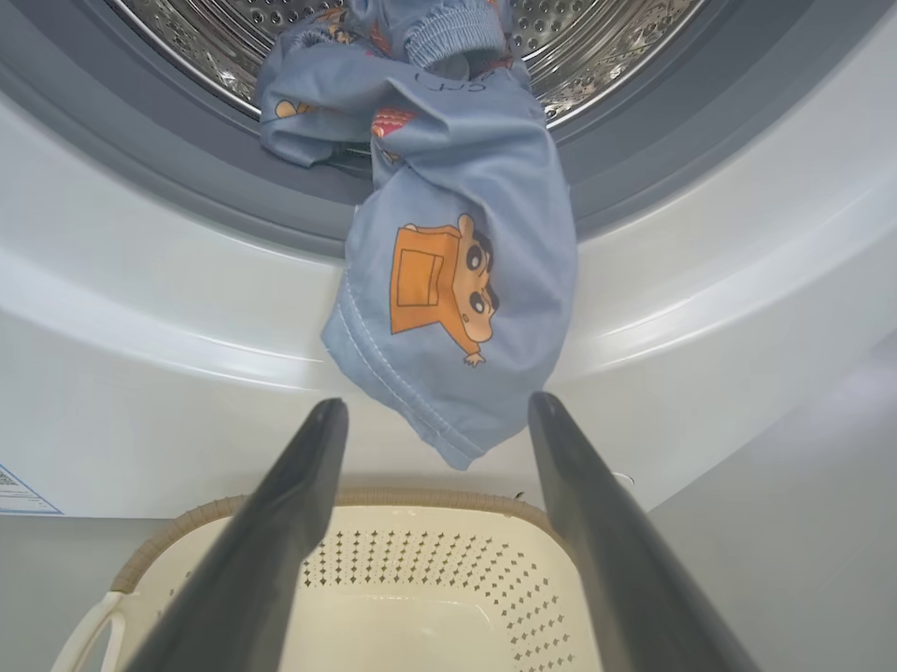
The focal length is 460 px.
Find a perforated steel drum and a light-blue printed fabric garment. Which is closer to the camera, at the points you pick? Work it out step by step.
Perforated steel drum: at (208, 31), depth ≈ 23.3 cm
Light-blue printed fabric garment: at (395, 76), depth ≈ 16.8 cm
Compare the depths: 16.8 < 23.3
Closer to the camera: light-blue printed fabric garment
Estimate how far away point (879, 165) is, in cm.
18.5
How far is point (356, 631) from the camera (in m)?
0.355
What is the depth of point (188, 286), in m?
0.208
